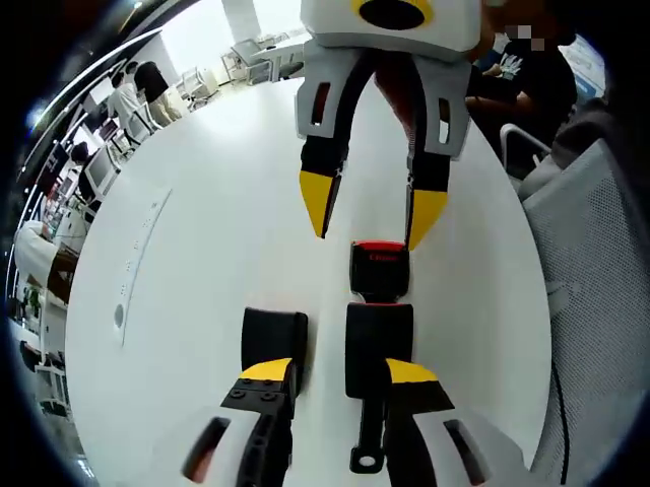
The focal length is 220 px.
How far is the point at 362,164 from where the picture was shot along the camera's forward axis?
0.25 m

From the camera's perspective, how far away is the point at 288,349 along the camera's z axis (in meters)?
0.15

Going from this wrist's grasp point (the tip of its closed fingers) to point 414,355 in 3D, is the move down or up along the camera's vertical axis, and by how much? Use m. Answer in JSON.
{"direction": "down", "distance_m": 0.022}

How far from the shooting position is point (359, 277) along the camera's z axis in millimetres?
169

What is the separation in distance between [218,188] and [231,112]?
1.036 feet

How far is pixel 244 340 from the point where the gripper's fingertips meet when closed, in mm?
82

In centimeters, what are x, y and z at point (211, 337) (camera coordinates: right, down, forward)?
(-12.6, 8.0, 18.1)

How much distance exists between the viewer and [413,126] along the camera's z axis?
0.343 feet

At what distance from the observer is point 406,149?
0.26 m

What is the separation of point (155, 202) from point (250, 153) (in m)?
0.22

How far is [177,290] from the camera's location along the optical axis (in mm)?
208

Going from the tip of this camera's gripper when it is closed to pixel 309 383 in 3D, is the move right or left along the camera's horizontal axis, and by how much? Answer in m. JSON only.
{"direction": "left", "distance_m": 0.026}

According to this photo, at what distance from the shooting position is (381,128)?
0.28 m

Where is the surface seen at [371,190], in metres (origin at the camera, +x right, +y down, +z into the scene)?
(0.040, -0.077, 0.231)

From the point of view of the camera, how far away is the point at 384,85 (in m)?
0.11

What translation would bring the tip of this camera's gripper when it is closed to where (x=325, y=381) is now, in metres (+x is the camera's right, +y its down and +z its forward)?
(-0.012, 0.043, 0.041)

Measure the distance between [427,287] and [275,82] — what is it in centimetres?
66.2

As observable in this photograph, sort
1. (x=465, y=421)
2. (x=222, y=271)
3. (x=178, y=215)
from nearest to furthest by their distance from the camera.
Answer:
(x=465, y=421) < (x=222, y=271) < (x=178, y=215)

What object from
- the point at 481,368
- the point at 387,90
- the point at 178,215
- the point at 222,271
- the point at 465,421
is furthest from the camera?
the point at 178,215

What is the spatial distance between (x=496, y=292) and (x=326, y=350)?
17.1cm

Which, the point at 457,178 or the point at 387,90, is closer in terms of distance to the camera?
the point at 387,90

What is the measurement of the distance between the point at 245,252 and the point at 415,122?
0.20 metres

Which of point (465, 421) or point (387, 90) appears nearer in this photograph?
point (465, 421)

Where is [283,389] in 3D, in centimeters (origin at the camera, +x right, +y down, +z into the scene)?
(-2.0, 4.9, 6.9)

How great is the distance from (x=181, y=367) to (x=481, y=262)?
339 millimetres

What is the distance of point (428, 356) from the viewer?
15.5cm
